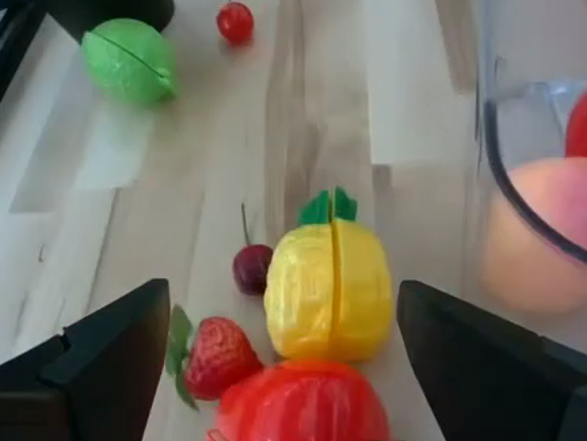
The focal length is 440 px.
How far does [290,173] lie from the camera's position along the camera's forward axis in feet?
0.77

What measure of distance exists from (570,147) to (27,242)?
0.894 ft

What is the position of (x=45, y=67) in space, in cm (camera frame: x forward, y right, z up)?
(32.7, -19.7, 12.2)

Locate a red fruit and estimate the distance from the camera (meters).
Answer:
(302, 410), 0.129 meters

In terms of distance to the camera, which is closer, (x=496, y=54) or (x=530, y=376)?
(x=530, y=376)

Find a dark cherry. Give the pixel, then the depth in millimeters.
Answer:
[252,267], 189 millimeters

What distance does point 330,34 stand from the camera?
0.28 metres

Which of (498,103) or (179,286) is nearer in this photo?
(179,286)

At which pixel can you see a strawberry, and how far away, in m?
(213, 360), 0.162 m

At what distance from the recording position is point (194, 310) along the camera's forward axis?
20.2 centimetres

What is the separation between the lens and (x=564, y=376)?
66mm

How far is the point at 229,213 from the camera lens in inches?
8.91

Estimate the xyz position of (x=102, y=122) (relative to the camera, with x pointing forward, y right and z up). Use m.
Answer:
(0.281, -0.128, 0.065)

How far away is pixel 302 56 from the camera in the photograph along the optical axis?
0.913 ft

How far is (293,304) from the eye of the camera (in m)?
0.15

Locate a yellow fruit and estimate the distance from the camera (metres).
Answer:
(330,292), 0.153 metres

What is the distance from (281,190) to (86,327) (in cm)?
16.2

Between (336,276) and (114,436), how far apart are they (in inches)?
3.88

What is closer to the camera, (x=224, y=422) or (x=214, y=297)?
(x=224, y=422)

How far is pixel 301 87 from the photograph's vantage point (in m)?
0.27

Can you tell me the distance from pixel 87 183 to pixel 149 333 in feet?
0.65
